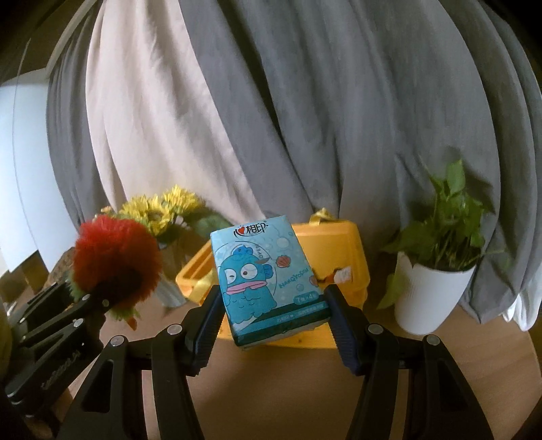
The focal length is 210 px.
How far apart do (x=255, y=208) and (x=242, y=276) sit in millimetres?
414

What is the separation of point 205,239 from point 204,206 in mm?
76

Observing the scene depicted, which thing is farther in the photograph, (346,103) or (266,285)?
(346,103)

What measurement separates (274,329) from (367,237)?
0.33 meters

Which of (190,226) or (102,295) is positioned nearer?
(102,295)

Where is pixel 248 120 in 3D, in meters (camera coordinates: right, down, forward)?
(-0.046, -0.196, 0.327)

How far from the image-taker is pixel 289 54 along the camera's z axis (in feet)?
0.84

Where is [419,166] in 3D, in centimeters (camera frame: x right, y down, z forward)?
(26.6, -12.3, 30.5)

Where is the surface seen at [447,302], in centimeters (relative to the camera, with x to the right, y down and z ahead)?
(25.0, 10.1, 21.3)

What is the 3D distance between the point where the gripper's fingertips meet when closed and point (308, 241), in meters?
0.28

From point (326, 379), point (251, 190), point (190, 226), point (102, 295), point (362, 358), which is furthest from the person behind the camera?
point (251, 190)

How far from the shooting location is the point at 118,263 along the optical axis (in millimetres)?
107

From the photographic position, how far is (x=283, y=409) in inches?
8.39

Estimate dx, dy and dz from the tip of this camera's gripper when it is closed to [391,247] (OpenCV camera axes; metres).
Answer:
(0.143, -0.019, 0.103)

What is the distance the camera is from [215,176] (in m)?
0.43

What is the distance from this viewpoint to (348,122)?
10.36 inches

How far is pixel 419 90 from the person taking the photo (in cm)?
21.3

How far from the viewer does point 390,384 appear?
1.72 inches

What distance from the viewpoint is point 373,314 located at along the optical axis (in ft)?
1.12

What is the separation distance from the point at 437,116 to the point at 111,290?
42.7 centimetres

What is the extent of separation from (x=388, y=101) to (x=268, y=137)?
0.23 meters

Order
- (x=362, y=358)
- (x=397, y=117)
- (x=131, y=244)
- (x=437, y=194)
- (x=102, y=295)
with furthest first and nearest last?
(x=397, y=117) > (x=437, y=194) > (x=131, y=244) > (x=102, y=295) > (x=362, y=358)

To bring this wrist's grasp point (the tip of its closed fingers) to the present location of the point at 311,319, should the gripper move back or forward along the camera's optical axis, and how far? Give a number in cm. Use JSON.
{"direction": "back", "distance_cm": 3.7}

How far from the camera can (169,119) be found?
1.161 feet

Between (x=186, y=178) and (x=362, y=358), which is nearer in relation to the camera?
(x=362, y=358)

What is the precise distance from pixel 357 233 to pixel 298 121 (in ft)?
0.71

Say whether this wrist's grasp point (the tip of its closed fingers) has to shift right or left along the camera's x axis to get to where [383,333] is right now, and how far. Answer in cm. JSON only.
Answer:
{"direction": "right", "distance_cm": 4.2}
